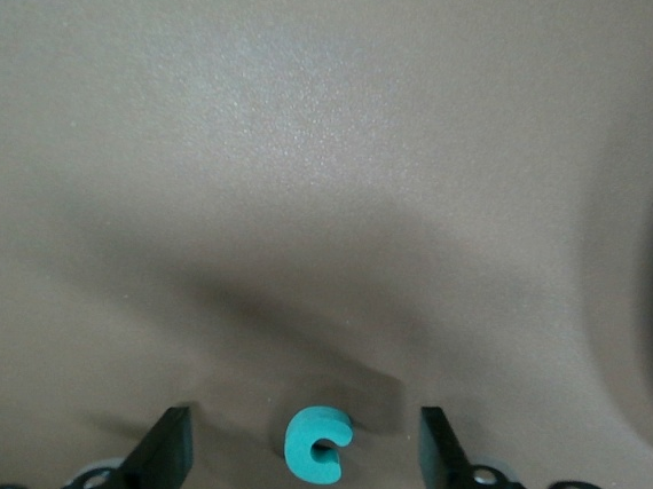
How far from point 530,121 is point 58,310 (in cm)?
17.4

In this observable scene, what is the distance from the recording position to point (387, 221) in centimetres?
15.4

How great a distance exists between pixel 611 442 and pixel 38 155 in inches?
9.01

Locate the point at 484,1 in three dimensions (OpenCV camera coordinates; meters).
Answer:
(0.052, -0.080, 0.146)

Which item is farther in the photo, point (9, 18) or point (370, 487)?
point (370, 487)

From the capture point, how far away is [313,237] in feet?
0.502

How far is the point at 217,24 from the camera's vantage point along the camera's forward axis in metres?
0.144

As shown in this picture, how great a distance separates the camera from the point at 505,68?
149 mm

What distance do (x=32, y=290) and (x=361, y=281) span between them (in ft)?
0.367

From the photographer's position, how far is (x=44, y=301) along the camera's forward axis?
151mm

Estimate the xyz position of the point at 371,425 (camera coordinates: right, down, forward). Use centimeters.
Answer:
(1.7, 6.7, 16.1)

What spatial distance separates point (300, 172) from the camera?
15.0 cm

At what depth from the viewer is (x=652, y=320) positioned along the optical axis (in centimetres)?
16.0

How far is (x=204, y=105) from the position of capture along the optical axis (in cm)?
14.7

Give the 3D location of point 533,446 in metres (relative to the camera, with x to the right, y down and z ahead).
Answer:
(0.078, 0.076, 0.164)

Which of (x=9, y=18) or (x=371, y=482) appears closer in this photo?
(x=9, y=18)

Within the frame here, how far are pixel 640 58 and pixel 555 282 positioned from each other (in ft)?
0.265

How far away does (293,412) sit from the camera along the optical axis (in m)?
0.159

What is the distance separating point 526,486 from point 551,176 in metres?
0.117

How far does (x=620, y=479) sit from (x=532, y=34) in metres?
0.168
